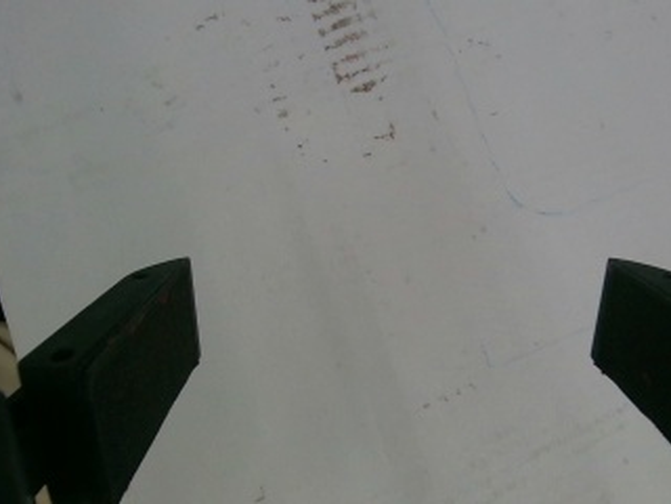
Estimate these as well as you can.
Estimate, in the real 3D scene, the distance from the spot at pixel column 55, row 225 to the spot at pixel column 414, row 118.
224 mm.
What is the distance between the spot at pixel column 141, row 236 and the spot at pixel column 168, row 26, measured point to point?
132 mm.
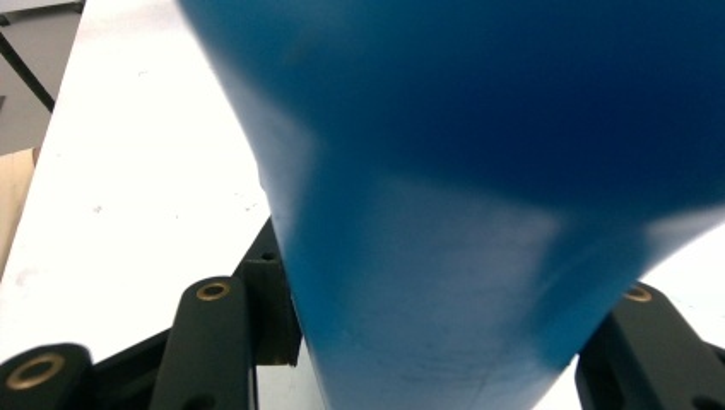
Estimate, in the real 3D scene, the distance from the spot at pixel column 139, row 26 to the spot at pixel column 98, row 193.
232 mm.
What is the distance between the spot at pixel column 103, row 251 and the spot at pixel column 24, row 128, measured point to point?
1629 mm.
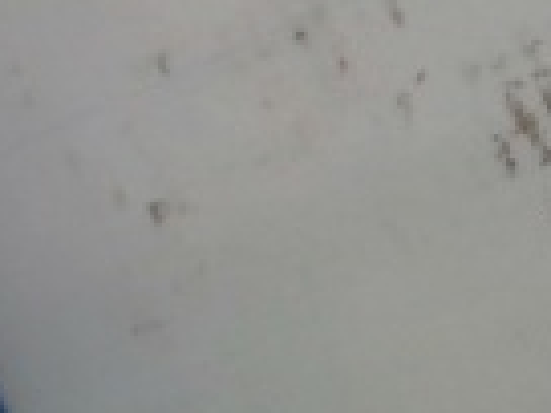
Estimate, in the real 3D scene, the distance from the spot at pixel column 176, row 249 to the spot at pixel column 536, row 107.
129 mm.
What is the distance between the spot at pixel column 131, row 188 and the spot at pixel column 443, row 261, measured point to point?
108 mm.
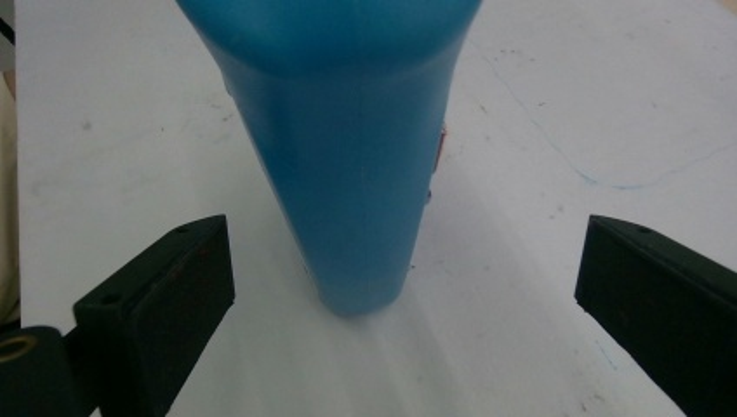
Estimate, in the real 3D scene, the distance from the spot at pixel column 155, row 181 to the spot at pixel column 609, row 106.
289 mm.
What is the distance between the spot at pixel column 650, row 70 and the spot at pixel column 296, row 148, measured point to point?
300 mm.
